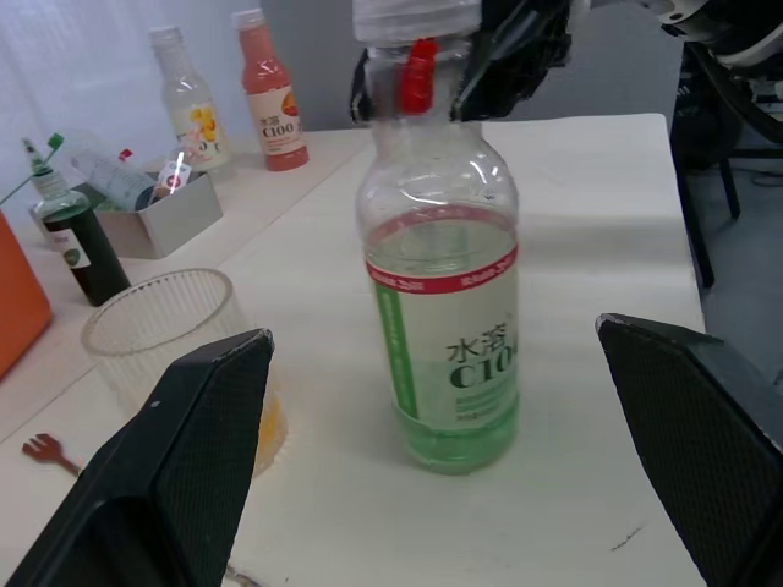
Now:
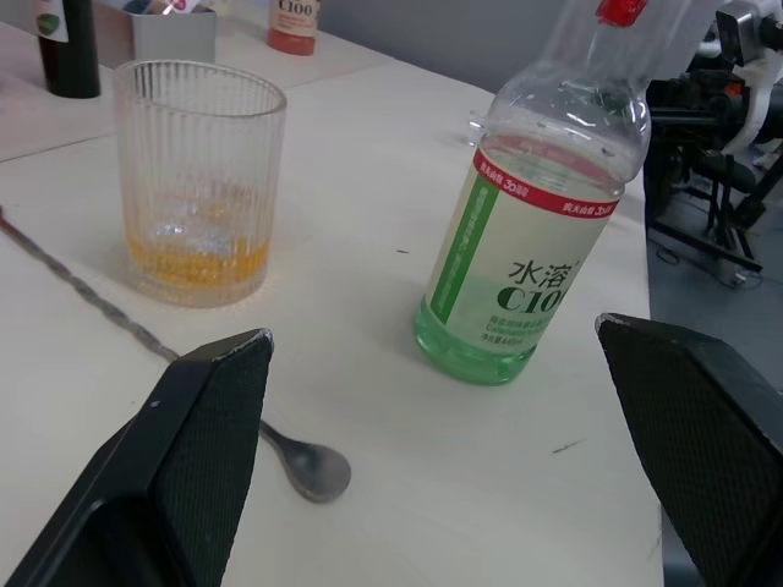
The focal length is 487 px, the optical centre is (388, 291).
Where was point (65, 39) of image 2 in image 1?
[88, 263]
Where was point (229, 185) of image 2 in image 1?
hidden
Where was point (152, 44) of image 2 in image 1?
[160, 226]
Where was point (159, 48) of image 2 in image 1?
[167, 226]
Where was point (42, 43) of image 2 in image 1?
[74, 272]
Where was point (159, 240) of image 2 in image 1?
hidden
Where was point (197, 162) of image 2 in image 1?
hidden
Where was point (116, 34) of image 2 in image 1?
[132, 231]
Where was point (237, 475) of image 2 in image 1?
on the gripper
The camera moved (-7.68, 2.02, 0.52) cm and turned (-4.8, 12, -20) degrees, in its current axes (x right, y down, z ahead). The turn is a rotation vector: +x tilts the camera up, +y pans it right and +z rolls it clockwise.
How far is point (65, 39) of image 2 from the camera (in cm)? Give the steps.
Same point in image 1: (88, 263)
Lens distortion: small
Corrected for the turn = (88, 263) rotated by (4.8, -12, 20) degrees = (-39, 73)
Disparity in x = -39 - 65 = -104 px
Pixels from centre = -39 - 388 = -427 px
Depth = (focal length * move right - pixels from centre * move ahead) / disparity = (487 * (-7.68) - (-427) * 0.52) / (-104) = (-3740.16 - (-222.04)) / (-104) = -3518.12 / (-104) = 33.8 cm
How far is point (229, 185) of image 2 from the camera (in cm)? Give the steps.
Same point in image 1: hidden, so can't triangulate
Depth ≈ 20.2 cm
